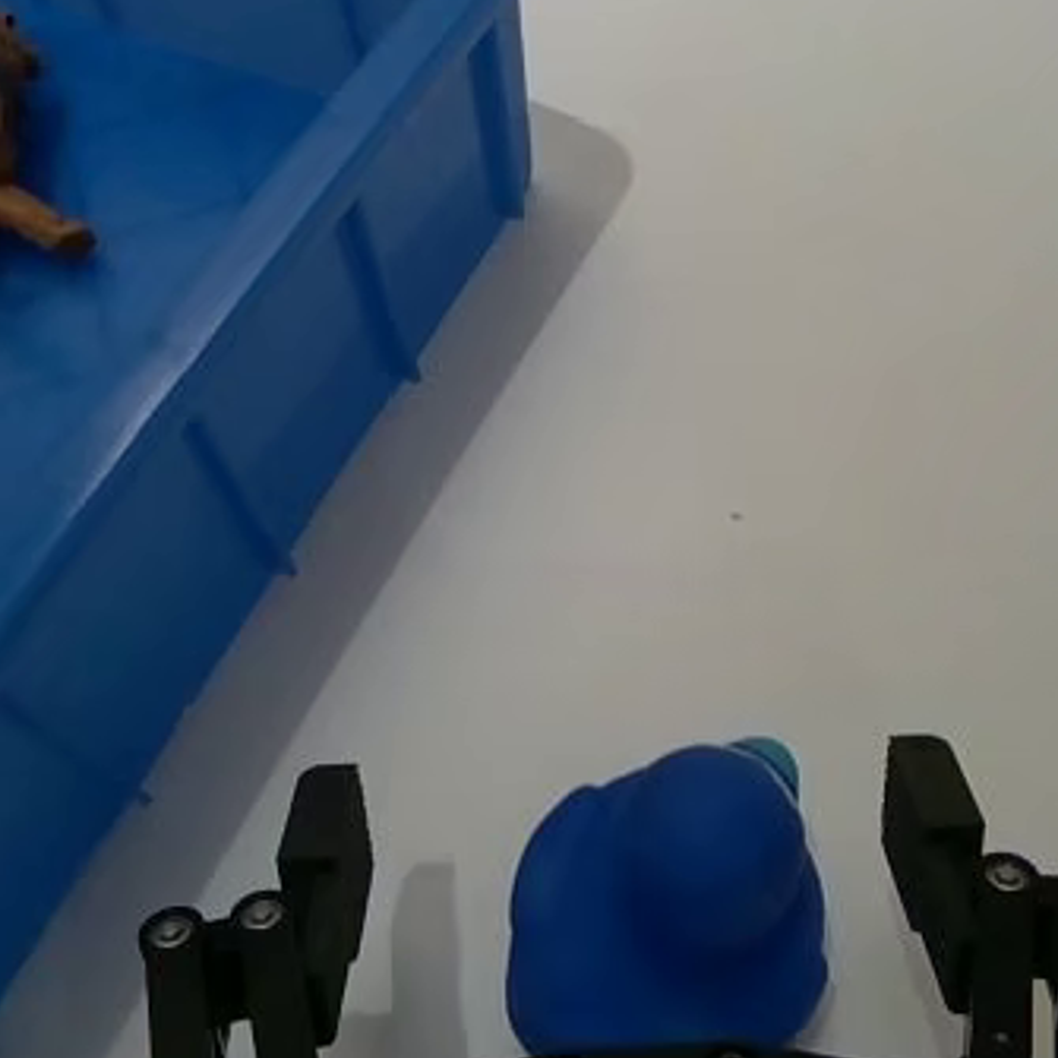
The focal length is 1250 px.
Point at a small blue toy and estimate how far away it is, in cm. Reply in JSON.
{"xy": [667, 911], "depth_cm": 15.9}
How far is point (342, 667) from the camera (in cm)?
22.2
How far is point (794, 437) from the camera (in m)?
0.24
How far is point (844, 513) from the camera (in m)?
0.23
